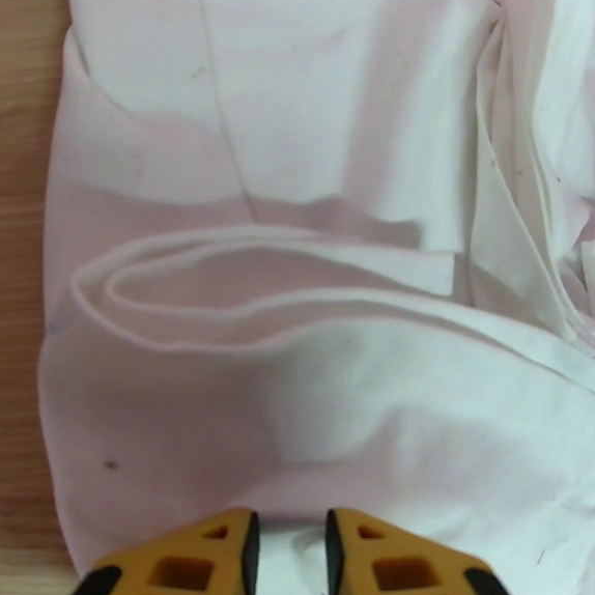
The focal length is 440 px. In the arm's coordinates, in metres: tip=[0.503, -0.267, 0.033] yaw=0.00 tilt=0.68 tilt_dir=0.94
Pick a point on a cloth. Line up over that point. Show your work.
Cloth: pixel (357, 270)
Spot straight below the gripper: (282, 512)
Gap right in the picture ≈ 0.018 m
Gap up in the picture ≈ 0.059 m
Picture right, in the arm's axes = (cos(yaw), sin(yaw)) = (cos(0.00), sin(0.00)) = (1.000, 0.000)
Picture up, in the arm's axes = (-sin(yaw), cos(yaw)) = (0.000, 1.000)
Move = gap right × picture right + gap up × picture up = 0.018 × (1.000, 0.000) + 0.059 × (0.000, 1.000) = (0.018, 0.059) m
Goal = tip + move = (0.503, -0.267) + (0.018, 0.059) = (0.521, -0.208) m
Distance to move = √(0.018² + 0.059²) = 0.062 m
Lined up before moving (within 0.02 m)? 0.062 ≥ 0.02, so no
